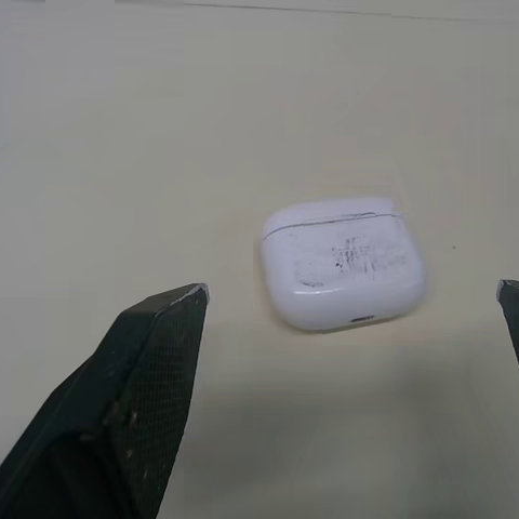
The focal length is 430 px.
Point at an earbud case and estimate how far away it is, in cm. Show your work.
Pixel: (342, 266)
Edge pixels: (264, 278), (415, 247)
Apparent size = sqrt((415 - 264)**2 + (278 - 247)**2) = 154 px
Real size ~ 4.7 cm
Distance = focal length * real size / apparent size = 430 * 4.7 / 154 = 13.1 cm
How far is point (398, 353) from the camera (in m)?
0.129
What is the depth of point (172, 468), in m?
0.076
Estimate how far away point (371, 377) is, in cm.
12.3
